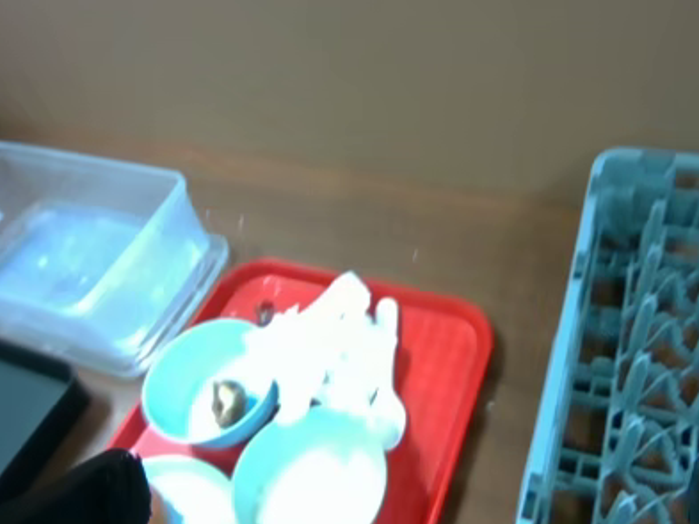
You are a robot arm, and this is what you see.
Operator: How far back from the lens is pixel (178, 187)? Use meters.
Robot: about 0.604 meters
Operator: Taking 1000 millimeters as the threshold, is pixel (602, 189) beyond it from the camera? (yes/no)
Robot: no
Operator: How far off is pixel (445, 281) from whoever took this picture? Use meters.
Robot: about 0.587 meters
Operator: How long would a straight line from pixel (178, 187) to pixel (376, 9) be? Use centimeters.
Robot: about 26.0 centimeters
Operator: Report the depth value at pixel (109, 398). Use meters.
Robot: about 0.586 meters
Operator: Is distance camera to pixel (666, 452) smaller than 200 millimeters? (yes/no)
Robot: no
